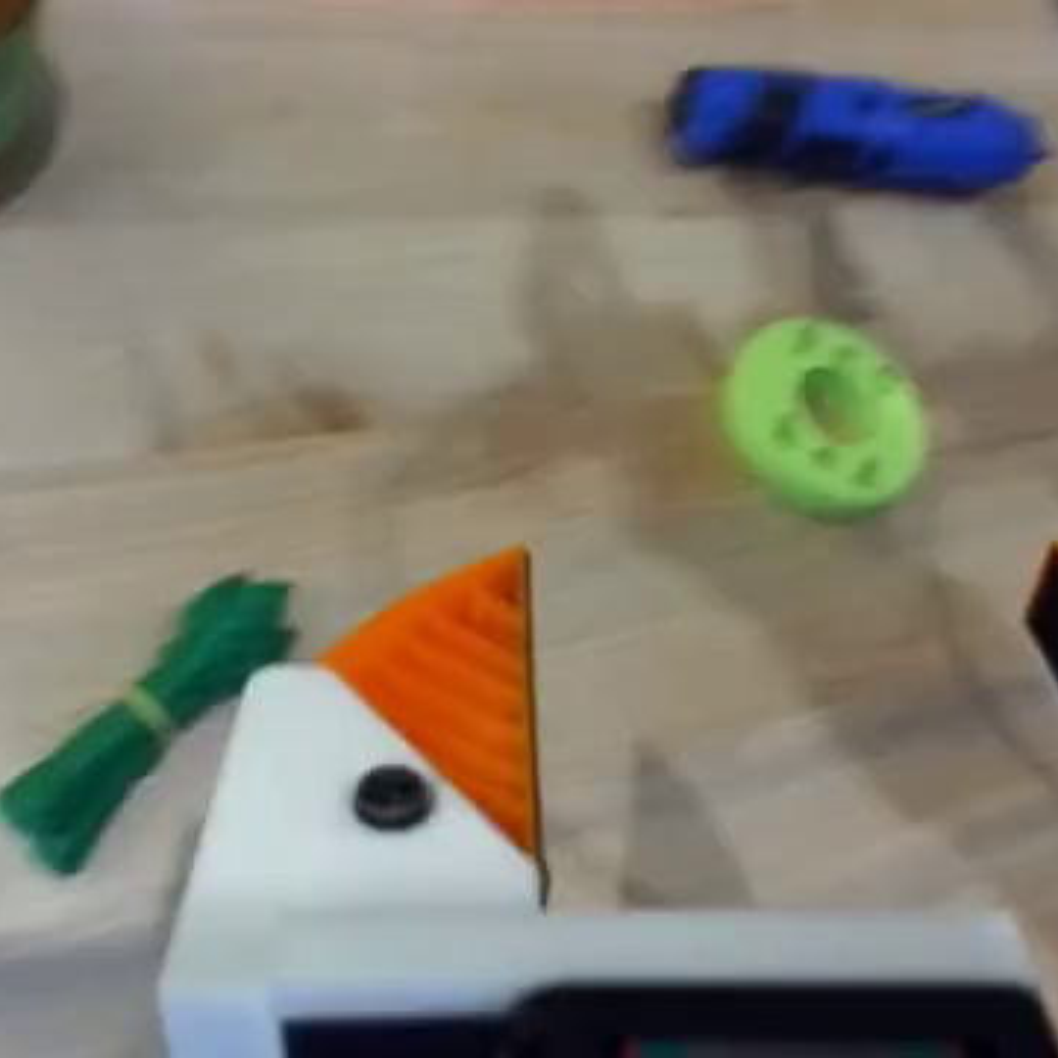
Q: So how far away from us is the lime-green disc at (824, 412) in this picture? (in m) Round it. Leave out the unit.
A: 0.46
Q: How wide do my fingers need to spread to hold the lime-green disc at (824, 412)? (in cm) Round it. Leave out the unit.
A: 9
